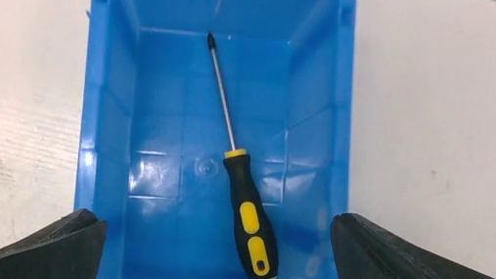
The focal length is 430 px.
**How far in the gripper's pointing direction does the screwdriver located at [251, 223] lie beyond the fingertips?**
about 8.8 cm

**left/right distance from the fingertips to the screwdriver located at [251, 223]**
right 2.4 cm

